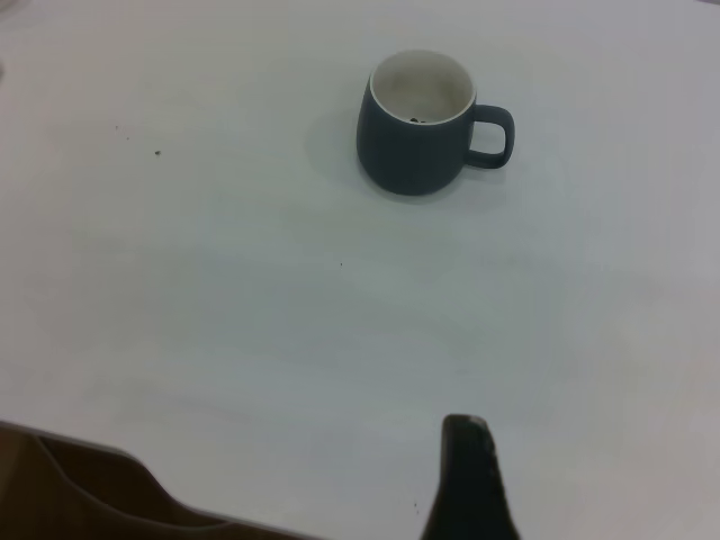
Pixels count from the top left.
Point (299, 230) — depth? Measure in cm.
Estimated at 55.3cm.
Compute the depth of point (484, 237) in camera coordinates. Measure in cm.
Roughly 55.6cm.
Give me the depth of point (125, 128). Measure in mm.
Estimated at 597mm.
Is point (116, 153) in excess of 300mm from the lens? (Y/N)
Y
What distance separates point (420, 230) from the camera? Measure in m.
0.557m from the camera.
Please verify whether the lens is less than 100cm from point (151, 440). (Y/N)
Y
